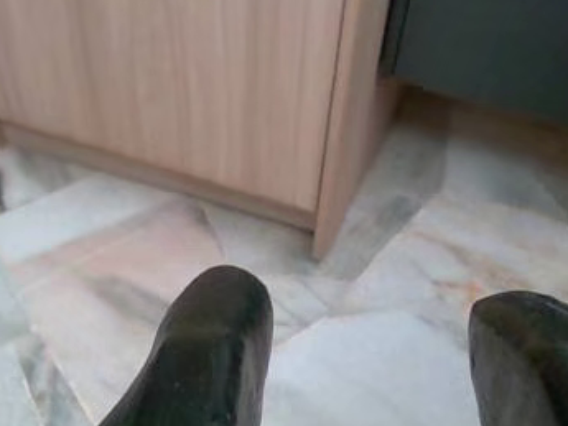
Find the real distance, not the image one, between the spot at pixel column 358, row 66 and the spot at pixel column 50, row 158. [metres]

roughly 0.547 m

Find the real distance, not the image one, between the spot at pixel column 501, row 5 and the spot at pixel column 300, row 84. [metres]

roughly 0.270 m

Find the real distance, not the image one, between the spot at pixel column 293, row 379 and the spot at pixel column 51, row 412. [metres]

roughly 0.284 m

I'd like the distance from the camera to the spot at pixel column 300, row 84. [metres]

It's about 0.812 m away.

